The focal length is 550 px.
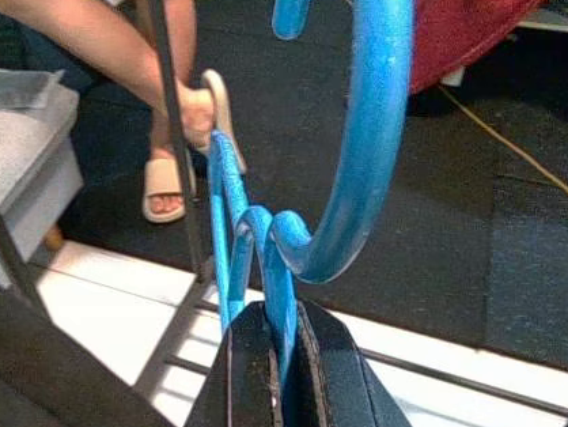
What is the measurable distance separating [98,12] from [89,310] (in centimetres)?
50.7

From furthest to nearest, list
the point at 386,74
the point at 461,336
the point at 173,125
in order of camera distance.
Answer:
the point at 461,336 > the point at 173,125 > the point at 386,74

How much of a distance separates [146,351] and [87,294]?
0.173m

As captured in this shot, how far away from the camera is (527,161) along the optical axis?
123.3cm

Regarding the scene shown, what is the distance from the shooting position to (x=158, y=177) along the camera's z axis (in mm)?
1094

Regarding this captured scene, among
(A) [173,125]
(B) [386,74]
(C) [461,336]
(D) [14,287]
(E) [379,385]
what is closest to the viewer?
(B) [386,74]

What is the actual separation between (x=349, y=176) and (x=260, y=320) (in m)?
0.039

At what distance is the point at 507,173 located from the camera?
3.958ft

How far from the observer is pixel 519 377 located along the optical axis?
883mm

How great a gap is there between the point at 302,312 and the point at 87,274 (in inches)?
39.24

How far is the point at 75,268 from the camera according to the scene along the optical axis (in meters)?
1.016

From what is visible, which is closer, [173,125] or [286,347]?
[286,347]

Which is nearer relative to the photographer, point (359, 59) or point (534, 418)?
point (359, 59)

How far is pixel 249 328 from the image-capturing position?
89 millimetres

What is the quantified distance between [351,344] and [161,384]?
0.838 meters

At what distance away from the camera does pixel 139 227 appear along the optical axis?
109.1 cm

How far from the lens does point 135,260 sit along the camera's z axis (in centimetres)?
103.7

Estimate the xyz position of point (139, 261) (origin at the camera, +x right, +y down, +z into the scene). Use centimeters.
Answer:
(-28.1, 9.3, 103.5)

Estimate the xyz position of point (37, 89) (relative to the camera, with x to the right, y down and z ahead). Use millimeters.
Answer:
(-386, -195, 833)

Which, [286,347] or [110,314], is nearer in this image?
[286,347]

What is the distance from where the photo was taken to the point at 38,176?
83.2cm

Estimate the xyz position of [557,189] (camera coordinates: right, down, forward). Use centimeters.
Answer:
(55.3, -4.7, 117.0)

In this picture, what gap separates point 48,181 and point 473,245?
2.540 ft
